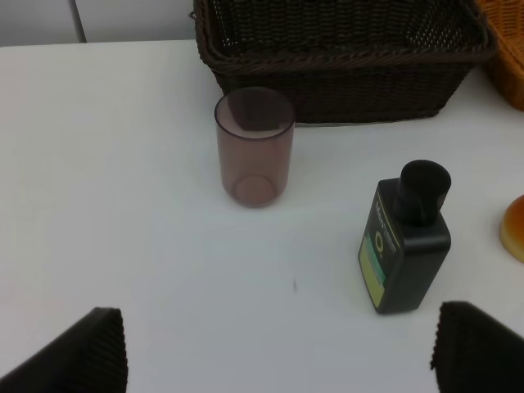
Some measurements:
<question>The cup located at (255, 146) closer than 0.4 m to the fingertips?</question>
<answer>yes</answer>
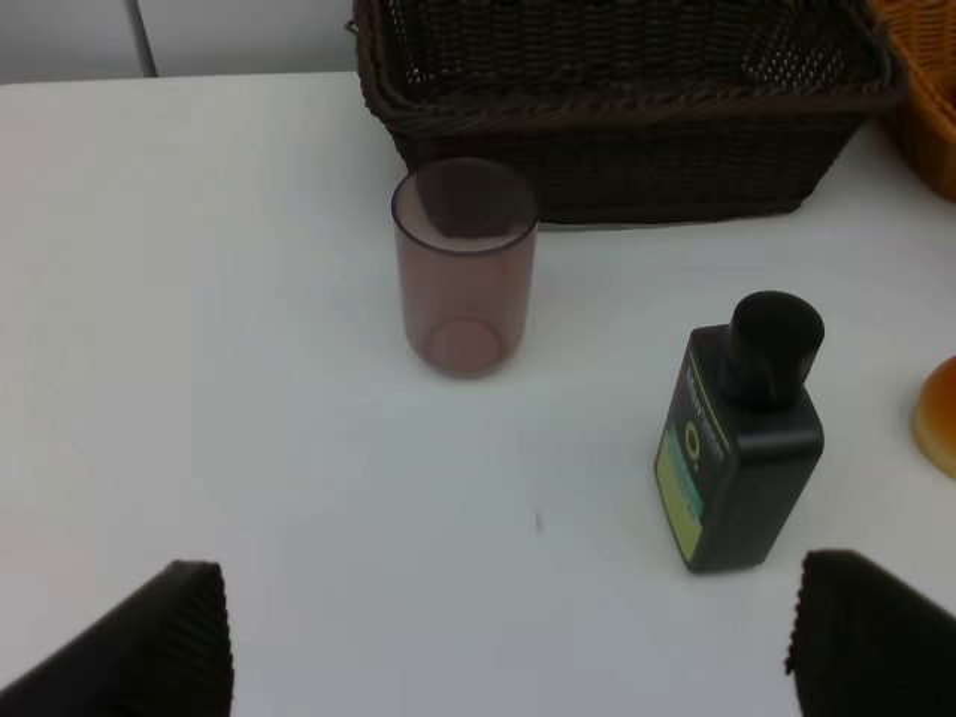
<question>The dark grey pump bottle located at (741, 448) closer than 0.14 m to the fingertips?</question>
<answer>no</answer>
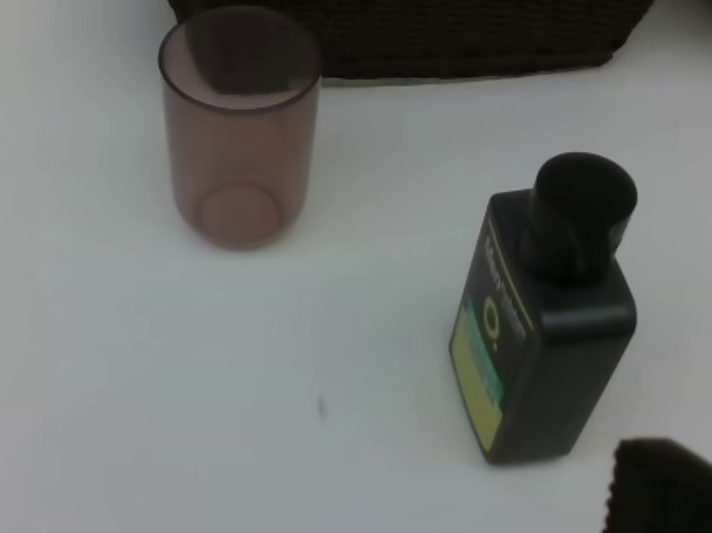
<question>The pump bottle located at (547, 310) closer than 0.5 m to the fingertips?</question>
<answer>yes</answer>
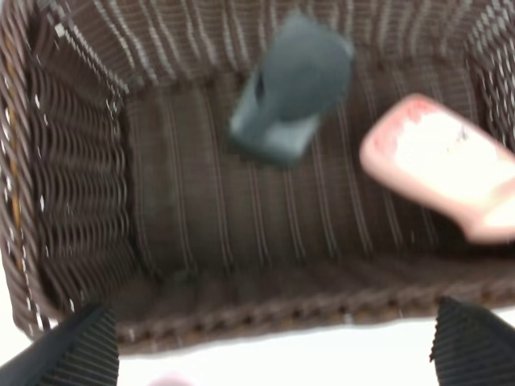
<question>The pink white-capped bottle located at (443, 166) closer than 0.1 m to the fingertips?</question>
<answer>no</answer>
